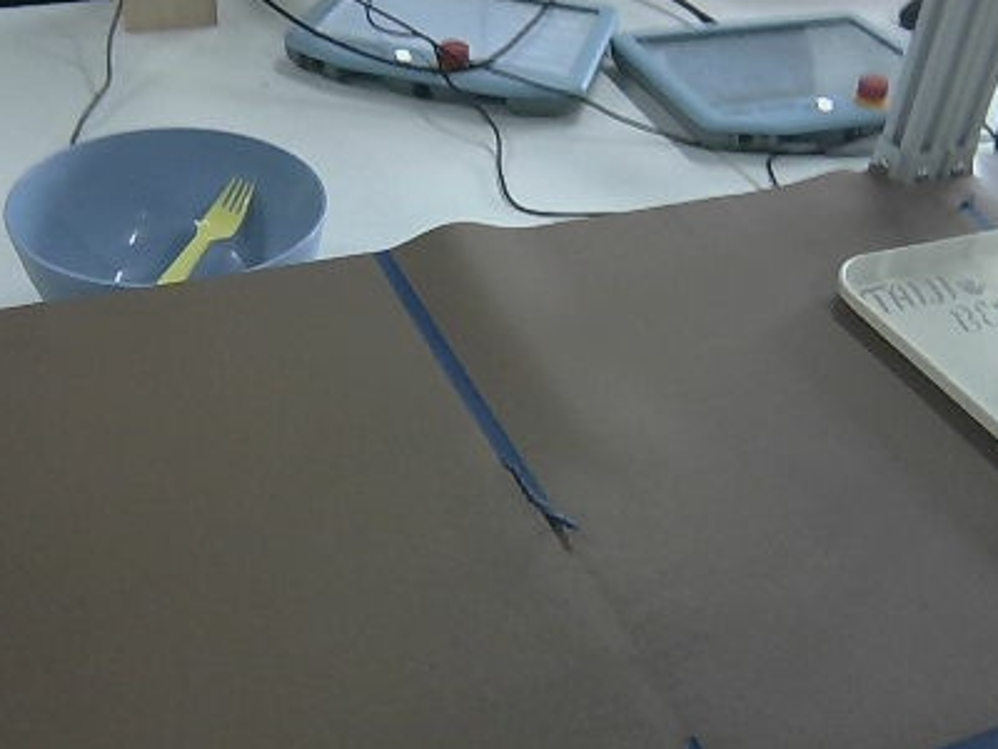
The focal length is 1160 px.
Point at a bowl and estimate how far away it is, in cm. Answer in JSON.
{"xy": [111, 205], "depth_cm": 77.9}
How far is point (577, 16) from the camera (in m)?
1.236
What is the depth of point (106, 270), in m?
0.766
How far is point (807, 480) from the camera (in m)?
0.552
